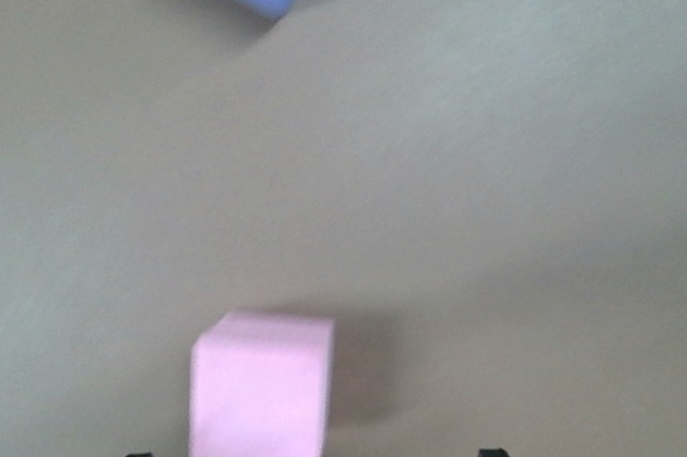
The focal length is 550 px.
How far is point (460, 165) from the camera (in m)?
0.29
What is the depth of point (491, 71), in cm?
28.8
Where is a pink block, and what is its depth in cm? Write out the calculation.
Position in the image: (260, 373)
Edges: (190, 392), (326, 403)
Apparent size = sqrt((326 - 190)**2 + (403 - 392)**2) = 136 px
Physical size ~ 6.2 cm
Distance = focal length * physical size / apparent size = 550 * 6.2 / 136 = 25.1 cm
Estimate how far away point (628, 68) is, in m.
0.29
